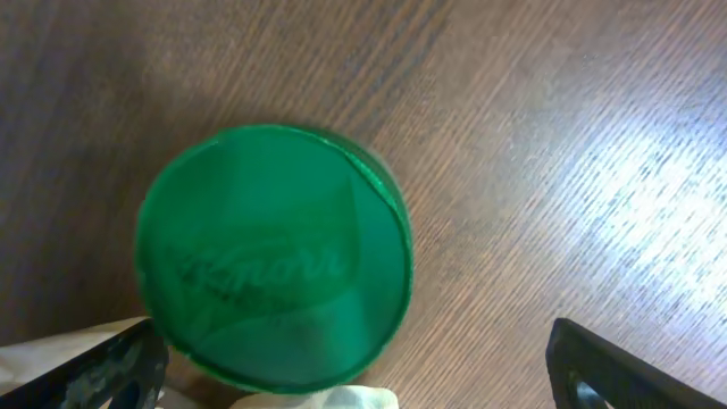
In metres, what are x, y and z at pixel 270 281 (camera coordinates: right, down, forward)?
(-0.021, 0.018, 0.085)

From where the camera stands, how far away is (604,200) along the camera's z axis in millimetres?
159

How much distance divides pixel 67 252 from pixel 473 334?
20.2 centimetres

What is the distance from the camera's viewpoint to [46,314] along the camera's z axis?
0.613 ft

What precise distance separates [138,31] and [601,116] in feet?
0.665

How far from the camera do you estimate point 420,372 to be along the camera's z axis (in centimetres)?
17.8

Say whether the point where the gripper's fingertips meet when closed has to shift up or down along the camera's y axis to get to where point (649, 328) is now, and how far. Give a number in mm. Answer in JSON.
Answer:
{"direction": "down", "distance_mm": 23}

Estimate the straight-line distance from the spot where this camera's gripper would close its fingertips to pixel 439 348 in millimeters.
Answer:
96

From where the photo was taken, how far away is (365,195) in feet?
0.269

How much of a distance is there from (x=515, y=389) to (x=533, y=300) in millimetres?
46

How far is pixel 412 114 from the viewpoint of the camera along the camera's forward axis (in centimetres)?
15.8

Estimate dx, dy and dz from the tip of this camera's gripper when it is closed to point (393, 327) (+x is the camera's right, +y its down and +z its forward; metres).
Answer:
(0.008, -0.006, -0.010)

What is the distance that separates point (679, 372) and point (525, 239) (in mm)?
98

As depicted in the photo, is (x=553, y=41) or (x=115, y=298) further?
(x=115, y=298)

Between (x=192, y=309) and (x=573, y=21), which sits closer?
(x=192, y=309)

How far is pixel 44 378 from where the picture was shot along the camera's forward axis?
6.4 centimetres

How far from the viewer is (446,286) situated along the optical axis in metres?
0.170

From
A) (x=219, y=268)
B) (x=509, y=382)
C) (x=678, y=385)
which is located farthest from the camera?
(x=509, y=382)

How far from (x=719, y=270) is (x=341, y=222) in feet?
0.599

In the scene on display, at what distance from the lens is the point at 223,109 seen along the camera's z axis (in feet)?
0.536

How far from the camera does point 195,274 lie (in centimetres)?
8.6

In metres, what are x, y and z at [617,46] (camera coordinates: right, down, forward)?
(0.105, -0.064, 0.149)

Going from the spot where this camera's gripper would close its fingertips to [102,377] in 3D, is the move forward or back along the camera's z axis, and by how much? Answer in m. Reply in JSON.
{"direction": "back", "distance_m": 0.024}

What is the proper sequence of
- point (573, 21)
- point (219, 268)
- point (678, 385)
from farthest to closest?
point (573, 21) > point (219, 268) > point (678, 385)

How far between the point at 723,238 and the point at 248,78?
21.8cm

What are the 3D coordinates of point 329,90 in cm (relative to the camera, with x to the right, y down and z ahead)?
(-1.3, -4.9, 15.9)

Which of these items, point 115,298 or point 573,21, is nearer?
point 573,21
